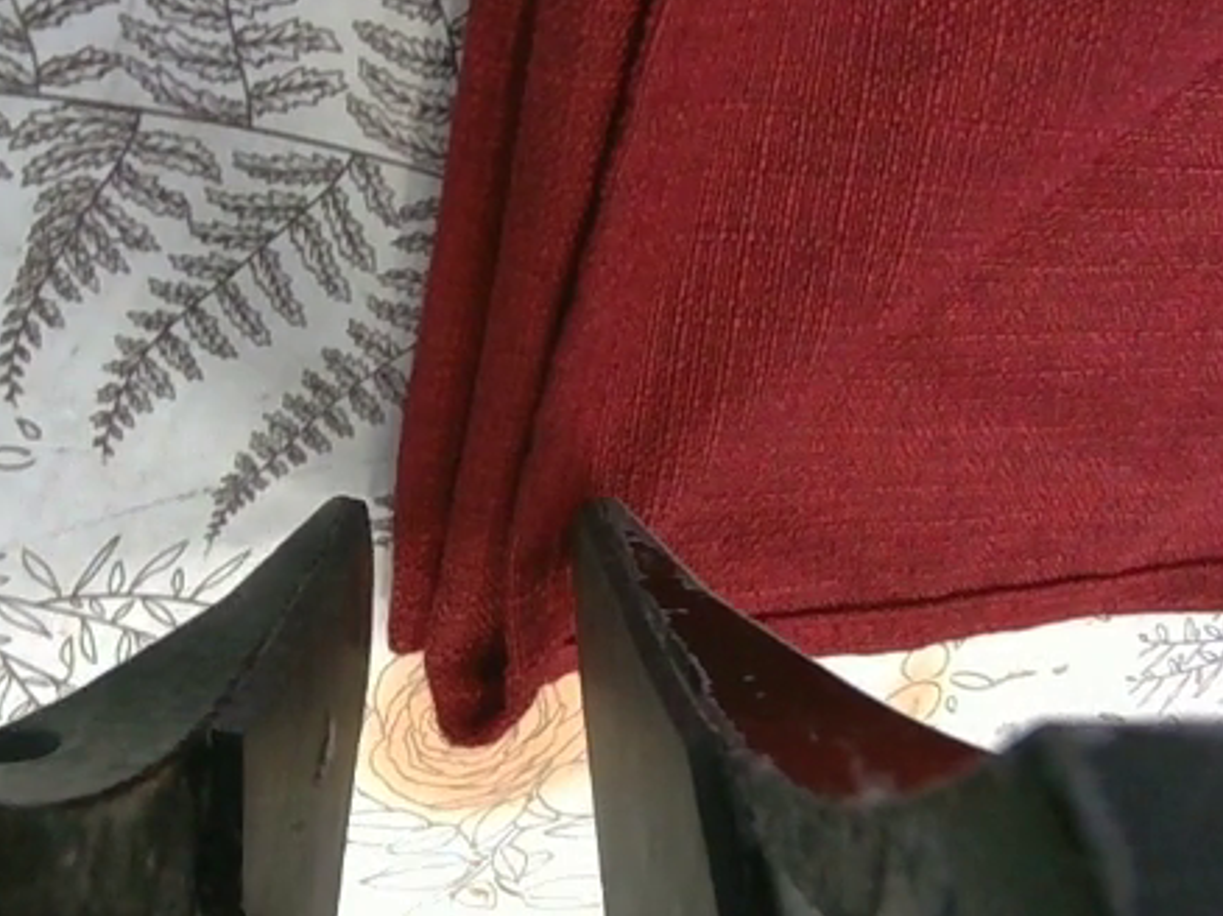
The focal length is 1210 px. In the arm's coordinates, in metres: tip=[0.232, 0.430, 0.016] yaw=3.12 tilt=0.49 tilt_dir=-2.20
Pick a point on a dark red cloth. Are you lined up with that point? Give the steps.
Dark red cloth: at (1045, 258)
Going straight down, the gripper lands at: (467, 517)
Gap right in the picture ≈ 0.085 m
Gap up in the picture ≈ 0.023 m
Picture right, in the arm's axes = (cos(yaw), sin(yaw)) = (cos(3.12), sin(3.12)) = (-1.000, 0.022)
Picture up, in the arm's axes = (-sin(yaw), cos(yaw)) = (-0.022, -1.000)
Move = gap right × picture right + gap up × picture up = 0.085 × (-1.000, 0.022) + 0.023 × (-0.022, -1.000) = (-0.086, -0.021) m
New position = tip + move = (0.232, 0.430) + (-0.086, -0.021) = (0.146, 0.409) m
Distance to move = √((-0.086)² + (-0.021)²) = 0.089 m
Lined up (within 0.02 m)? 0.089 ≥ 0.02, so no
